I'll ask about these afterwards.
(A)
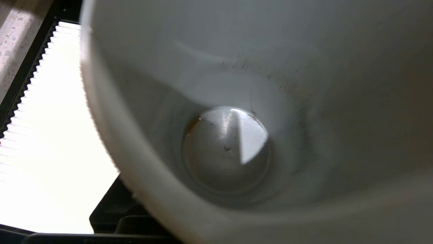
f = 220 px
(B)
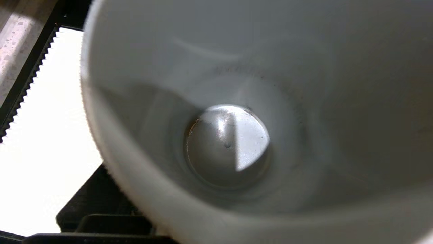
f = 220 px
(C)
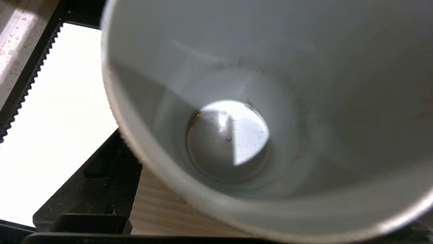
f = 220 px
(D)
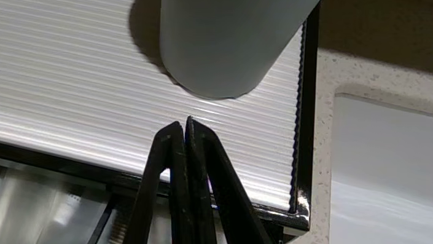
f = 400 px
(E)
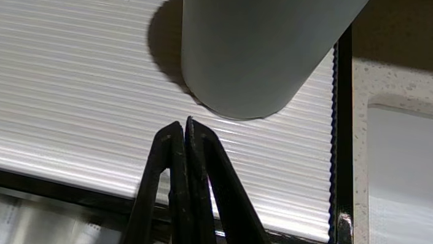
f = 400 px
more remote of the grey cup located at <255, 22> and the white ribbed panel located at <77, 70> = white ribbed panel
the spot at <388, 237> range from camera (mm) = 381
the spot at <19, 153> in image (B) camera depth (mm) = 149
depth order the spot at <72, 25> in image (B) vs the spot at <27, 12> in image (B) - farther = spot at <27, 12> in image (B)
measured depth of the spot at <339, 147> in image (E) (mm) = 206
